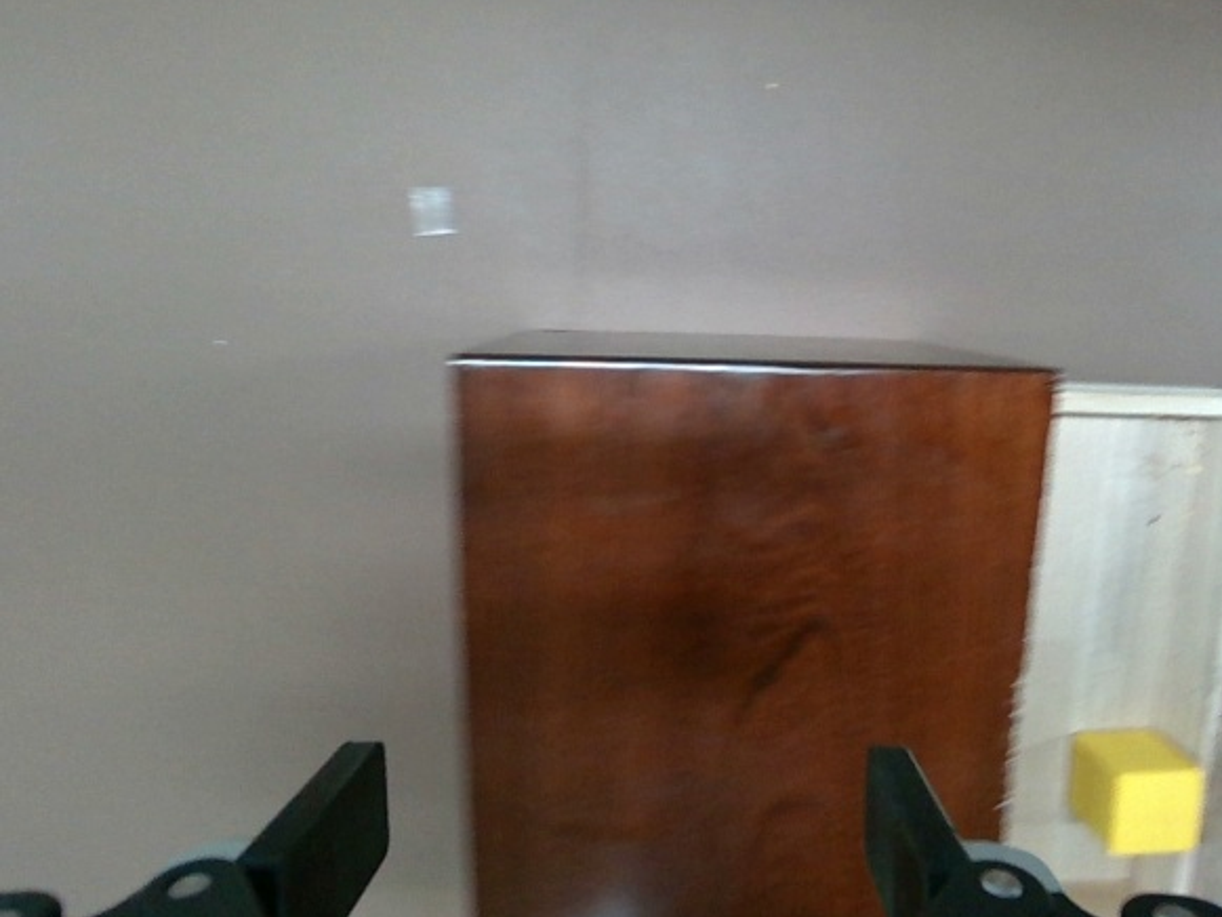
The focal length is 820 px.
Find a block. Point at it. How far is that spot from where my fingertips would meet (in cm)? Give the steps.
Where the fingertips would meet: at (628, 765), depth ≈ 16.4 cm
Block: at (1138, 789), depth ≈ 44.3 cm
Forward = object depth − fingertip depth = 44.3 − 16.4 = 27.9 cm
Right of the fingertips ≈ 26.2 cm
Down from the fingertips ≈ 12.0 cm
Straight-line distance = √(forward² + right² + down²) = √(27.9² + 26.2² + 12.0²) = 40.1 cm
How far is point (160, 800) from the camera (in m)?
0.59
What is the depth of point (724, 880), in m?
0.39
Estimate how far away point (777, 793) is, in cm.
37.9
